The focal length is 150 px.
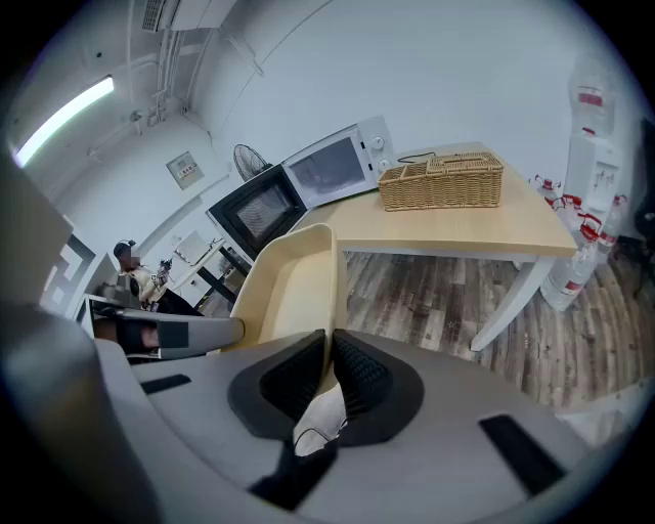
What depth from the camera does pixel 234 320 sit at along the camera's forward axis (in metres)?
0.145

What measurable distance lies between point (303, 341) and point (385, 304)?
109.2 centimetres

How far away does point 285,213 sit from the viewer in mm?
616

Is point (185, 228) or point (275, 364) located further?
point (185, 228)

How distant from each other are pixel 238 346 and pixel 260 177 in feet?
1.808

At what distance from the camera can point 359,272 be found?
1.373 m

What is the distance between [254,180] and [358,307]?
1.037 meters

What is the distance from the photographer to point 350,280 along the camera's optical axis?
4.420 feet

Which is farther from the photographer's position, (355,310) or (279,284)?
(355,310)

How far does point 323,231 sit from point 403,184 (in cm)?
30.0

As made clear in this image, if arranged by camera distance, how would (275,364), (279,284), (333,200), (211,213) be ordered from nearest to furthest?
(275,364) < (279,284) < (211,213) < (333,200)

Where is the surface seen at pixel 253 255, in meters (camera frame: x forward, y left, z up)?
(0.478, 0.248, 0.011)

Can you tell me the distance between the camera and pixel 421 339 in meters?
0.795

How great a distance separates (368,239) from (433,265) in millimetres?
1023

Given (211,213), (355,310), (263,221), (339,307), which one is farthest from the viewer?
(355,310)

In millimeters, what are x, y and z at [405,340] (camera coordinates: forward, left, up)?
(834, -475, -504)

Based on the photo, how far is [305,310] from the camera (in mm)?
156

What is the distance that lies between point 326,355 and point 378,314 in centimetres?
103.9

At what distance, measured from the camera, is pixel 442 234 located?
0.907 feet

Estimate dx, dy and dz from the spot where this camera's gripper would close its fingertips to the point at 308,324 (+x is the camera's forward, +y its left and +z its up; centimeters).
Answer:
(4.1, 1.3, -1.3)

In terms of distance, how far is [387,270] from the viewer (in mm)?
1258

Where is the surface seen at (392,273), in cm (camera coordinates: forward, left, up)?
(121.4, -52.3, -12.3)

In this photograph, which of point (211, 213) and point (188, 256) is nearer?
point (211, 213)

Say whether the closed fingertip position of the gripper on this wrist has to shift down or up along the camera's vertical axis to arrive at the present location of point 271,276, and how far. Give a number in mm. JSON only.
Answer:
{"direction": "up", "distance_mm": 30}

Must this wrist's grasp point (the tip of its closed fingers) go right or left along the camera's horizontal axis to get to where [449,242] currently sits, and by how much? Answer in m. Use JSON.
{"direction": "right", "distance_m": 0.246}

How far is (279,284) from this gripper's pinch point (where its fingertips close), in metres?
0.103

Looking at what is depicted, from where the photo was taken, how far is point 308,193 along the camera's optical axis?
0.673m
